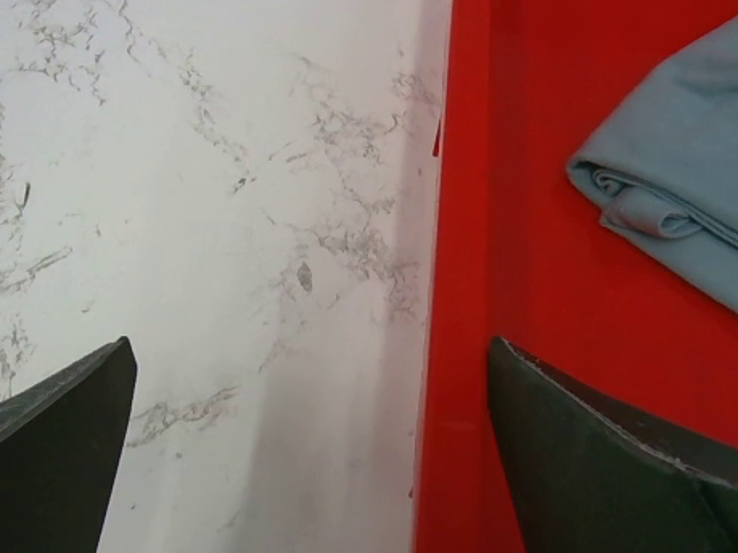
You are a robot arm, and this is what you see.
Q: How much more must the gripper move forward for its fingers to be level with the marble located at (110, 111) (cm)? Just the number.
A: 17.0
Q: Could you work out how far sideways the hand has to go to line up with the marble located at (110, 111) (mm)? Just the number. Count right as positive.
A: -94
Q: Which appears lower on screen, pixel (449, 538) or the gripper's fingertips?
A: pixel (449, 538)
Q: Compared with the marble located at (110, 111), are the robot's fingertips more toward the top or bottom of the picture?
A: bottom
